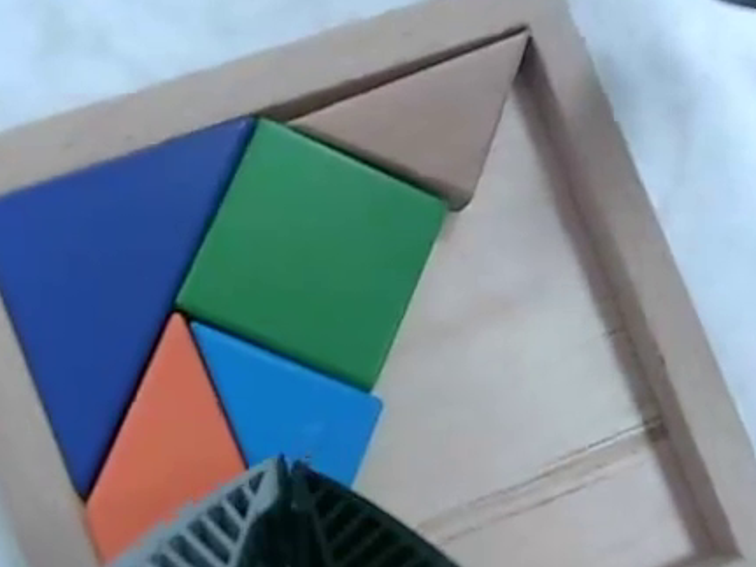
Give your best guess for how wide the green square is. [centimetres] 3.6 cm.
Along the viewing direction, how far away is the tan triangle at 423,109 (centimetres)? 14.4 cm.
camera to the light blue triangle at 288,402 distance pls
[centimetres] 13.5 cm.
How much distance separates the camera from the dark blue triangle at 99,285 (centimetres)? 13.2 cm.
